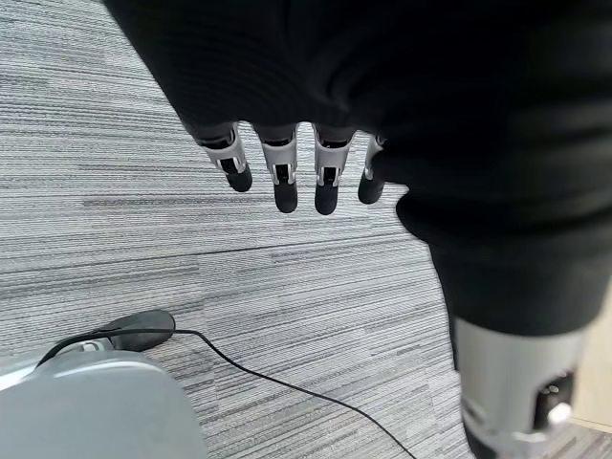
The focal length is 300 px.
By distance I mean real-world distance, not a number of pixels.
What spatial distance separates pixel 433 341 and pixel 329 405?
331 millimetres

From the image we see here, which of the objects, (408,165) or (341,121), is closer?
(408,165)

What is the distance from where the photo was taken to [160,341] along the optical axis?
0.49 metres

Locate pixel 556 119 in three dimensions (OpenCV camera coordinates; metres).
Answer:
(0.036, -0.019, 0.045)

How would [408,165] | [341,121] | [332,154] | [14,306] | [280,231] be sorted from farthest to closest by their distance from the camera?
[280,231] → [14,306] → [332,154] → [341,121] → [408,165]

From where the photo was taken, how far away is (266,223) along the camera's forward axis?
0.59 meters

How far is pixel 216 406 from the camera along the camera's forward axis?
0.52 m

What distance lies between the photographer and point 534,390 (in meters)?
0.07

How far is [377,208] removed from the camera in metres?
0.74

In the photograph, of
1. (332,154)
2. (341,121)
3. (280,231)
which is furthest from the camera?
(280,231)

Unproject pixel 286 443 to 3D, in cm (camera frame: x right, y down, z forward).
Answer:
(-5.1, 37.0, 56.5)

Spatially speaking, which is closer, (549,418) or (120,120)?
(549,418)

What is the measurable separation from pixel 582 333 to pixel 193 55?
10.1 centimetres

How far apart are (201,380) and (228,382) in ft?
0.15

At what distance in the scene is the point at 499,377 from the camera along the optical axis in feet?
0.23

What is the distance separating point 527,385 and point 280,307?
53.8 cm

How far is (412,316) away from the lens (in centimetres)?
75.1

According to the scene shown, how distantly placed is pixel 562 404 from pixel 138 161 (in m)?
0.59

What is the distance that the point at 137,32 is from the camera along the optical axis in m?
0.06

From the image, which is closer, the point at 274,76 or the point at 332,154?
the point at 274,76

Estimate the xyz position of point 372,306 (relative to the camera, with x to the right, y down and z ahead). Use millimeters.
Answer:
(137, 138, 693)

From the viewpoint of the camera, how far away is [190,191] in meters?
0.54

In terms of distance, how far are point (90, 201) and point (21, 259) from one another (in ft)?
0.41
